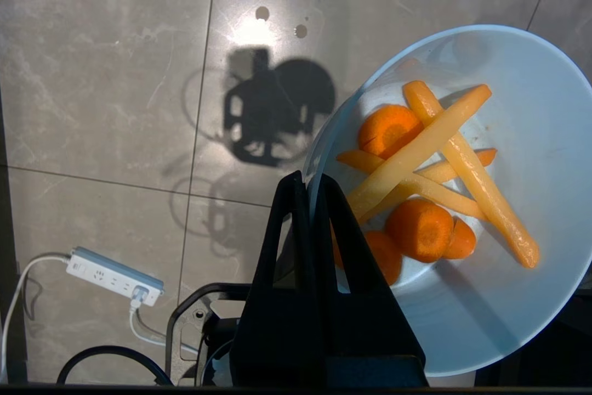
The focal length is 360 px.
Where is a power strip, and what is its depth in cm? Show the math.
Location: (97, 269)
Opposite edges: (70, 258), (161, 295)
Span in pixels = sqrt((161 - 70)^2 + (295 - 258)^2) = 98 px
Physical span: about 21.1 cm
Distance = focal length * physical span / span in pixels = 360 * 21.1 / 98 = 77.5 cm
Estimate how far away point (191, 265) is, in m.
0.833
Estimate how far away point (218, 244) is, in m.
0.815
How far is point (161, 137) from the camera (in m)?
0.714
